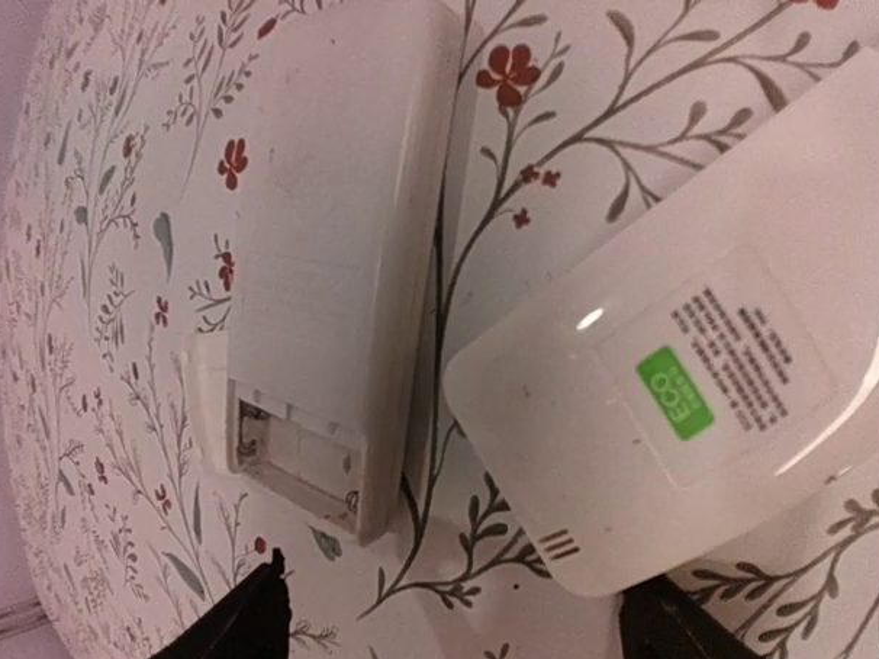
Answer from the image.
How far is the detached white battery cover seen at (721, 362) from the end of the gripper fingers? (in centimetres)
around 6.8 centimetres

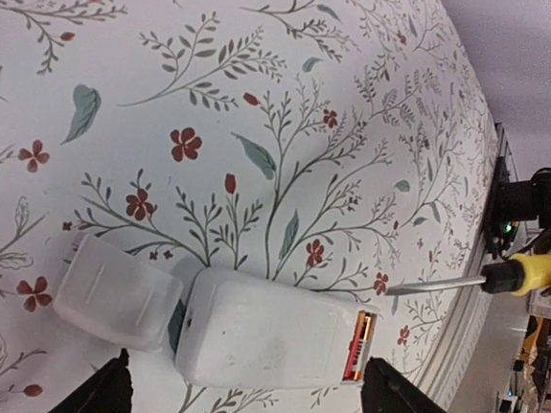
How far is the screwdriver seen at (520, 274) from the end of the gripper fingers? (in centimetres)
around 11.8 centimetres

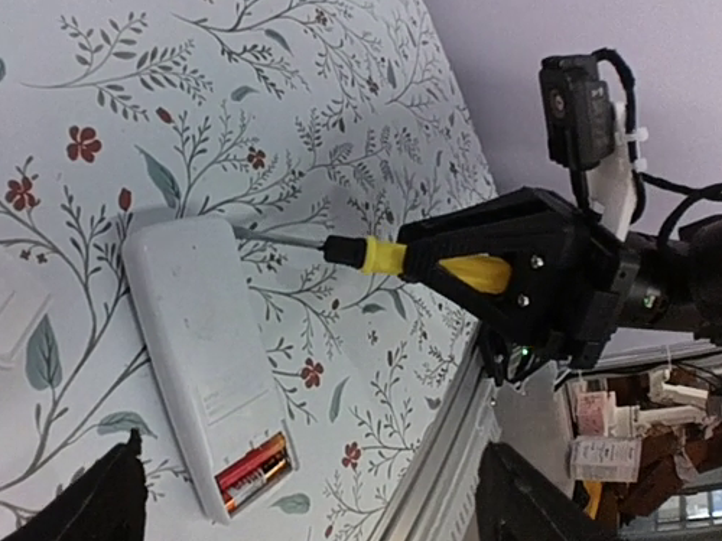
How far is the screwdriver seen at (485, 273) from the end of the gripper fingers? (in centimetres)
around 16.8 centimetres

